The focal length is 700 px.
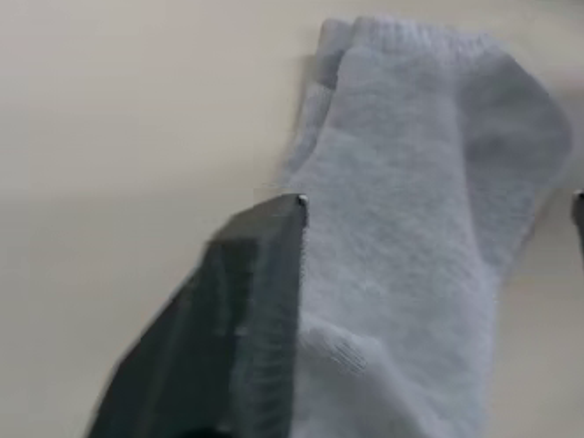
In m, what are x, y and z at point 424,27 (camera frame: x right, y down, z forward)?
(0.046, -0.067, 0.234)

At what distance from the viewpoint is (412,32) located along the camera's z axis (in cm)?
23.1

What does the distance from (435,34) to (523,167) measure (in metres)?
0.056

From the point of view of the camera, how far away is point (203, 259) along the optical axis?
0.255ft

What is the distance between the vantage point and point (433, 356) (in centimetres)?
18.4

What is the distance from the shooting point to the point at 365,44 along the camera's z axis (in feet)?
0.745

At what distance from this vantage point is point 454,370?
0.601 feet

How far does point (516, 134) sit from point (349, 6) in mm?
77

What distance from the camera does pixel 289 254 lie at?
9.2 cm

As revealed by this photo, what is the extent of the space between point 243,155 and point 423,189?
0.055 metres

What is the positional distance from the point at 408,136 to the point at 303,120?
0.111 ft

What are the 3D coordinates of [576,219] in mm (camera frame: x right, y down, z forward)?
(45, 0, 105)

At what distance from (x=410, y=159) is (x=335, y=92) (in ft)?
0.106

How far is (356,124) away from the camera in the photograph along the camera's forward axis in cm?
21.4

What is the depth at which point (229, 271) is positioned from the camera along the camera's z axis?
75 mm

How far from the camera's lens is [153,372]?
2.65 inches

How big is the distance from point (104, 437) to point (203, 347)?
1.1 cm

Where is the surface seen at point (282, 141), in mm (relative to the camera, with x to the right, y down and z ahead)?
(-3, -23, 209)
